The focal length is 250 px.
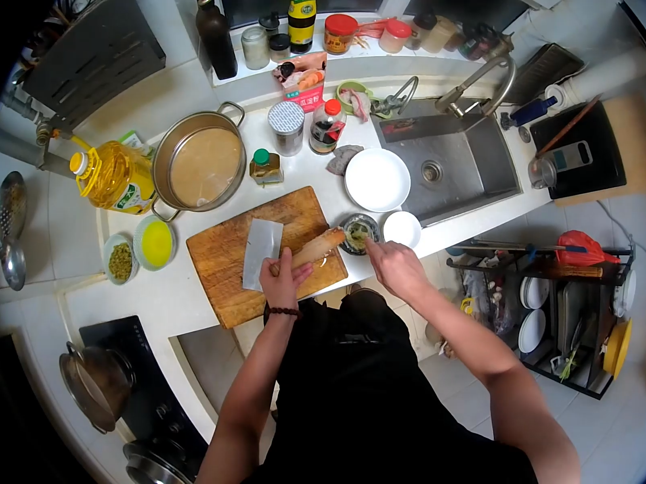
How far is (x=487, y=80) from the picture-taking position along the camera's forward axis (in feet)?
2.228

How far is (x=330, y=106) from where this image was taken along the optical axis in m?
0.477

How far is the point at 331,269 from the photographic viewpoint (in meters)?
0.664

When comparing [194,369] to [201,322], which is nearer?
[201,322]

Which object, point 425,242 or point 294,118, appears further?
point 425,242

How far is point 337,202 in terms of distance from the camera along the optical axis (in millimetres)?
684

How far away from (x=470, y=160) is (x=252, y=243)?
1.004 meters

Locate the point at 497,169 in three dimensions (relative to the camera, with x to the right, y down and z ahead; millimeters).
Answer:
(849, -360, 963)

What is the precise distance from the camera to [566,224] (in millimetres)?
793

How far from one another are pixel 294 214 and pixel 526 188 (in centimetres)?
93.2

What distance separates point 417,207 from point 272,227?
2.013 feet

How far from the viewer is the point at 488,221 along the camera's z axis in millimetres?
726

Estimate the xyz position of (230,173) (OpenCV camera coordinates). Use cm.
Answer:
(-27.5, -19.7, 67.1)

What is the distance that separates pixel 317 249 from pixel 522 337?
118.0 cm

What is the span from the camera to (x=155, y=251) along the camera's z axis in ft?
1.963

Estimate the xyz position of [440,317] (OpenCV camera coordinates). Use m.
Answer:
(0.200, 0.134, 0.381)

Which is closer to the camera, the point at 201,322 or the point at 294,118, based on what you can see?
the point at 294,118

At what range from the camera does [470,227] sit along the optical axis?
2.358 feet

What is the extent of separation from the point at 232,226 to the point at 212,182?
0.158 metres

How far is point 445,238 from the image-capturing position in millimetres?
717

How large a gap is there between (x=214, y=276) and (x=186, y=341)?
0.364 metres
